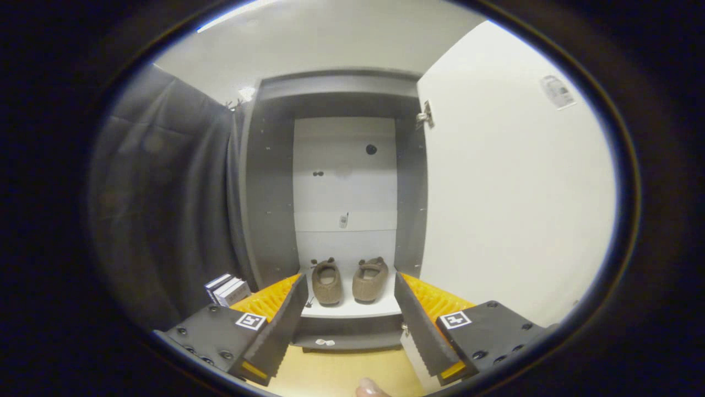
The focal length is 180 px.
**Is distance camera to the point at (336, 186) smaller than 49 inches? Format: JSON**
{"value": true}

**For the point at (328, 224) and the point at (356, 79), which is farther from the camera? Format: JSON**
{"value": "point at (328, 224)"}

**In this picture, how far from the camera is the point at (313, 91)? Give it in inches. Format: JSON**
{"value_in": 11.2}

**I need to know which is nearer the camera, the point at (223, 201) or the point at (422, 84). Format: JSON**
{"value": "point at (422, 84)"}

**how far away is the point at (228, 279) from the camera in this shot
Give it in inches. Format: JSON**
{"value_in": 20.4}

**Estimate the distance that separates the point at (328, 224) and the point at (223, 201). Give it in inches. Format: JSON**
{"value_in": 27.9}

